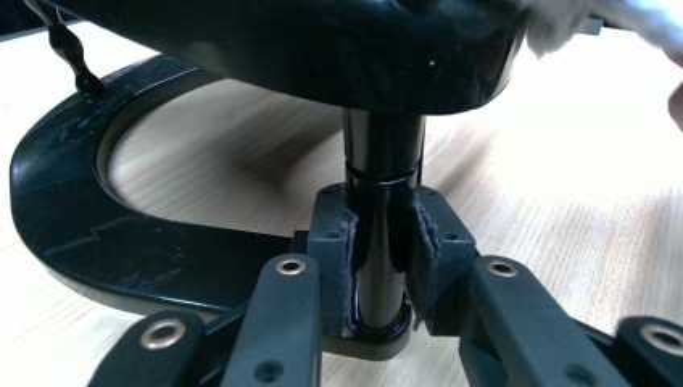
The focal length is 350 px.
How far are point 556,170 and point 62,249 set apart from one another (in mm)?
226

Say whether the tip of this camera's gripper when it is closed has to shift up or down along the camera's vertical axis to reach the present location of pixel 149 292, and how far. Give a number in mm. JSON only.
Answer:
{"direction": "down", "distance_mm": 20}

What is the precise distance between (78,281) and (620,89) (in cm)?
33.9

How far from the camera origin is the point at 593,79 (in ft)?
0.885

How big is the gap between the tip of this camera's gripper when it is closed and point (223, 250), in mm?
50

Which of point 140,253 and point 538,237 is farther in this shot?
point 538,237

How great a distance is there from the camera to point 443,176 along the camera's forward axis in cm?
19.1

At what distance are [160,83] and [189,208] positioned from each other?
0.132m

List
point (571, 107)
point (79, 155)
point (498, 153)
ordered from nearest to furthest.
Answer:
1. point (79, 155)
2. point (498, 153)
3. point (571, 107)

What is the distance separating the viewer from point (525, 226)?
0.162 meters

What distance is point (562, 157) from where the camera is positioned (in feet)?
0.656

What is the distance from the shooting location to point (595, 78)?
271mm

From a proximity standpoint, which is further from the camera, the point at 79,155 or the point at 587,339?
the point at 79,155

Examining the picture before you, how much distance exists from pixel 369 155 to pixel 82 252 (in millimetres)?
101

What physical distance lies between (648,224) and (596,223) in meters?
0.022

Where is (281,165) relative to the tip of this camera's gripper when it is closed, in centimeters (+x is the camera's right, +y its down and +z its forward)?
(-4.5, -2.4, 9.1)

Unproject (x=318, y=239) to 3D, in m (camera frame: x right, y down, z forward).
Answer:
(-0.005, 0.010, 0.076)

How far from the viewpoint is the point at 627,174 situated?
186 mm

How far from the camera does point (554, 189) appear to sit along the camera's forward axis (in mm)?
180

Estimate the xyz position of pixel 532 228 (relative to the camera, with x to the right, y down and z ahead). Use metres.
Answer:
(0.088, 0.016, 0.162)

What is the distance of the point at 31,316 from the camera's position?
137 mm

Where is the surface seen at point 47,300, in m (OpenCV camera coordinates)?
(-0.121, 0.044, 0.142)

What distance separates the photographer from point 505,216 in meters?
0.167

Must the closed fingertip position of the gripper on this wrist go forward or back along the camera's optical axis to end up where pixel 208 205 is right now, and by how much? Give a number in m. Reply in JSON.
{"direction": "forward", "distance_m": 0.067}

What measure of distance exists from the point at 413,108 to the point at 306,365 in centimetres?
4.6

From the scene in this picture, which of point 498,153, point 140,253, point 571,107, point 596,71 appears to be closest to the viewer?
point 140,253

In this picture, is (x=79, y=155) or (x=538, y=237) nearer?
(x=538, y=237)
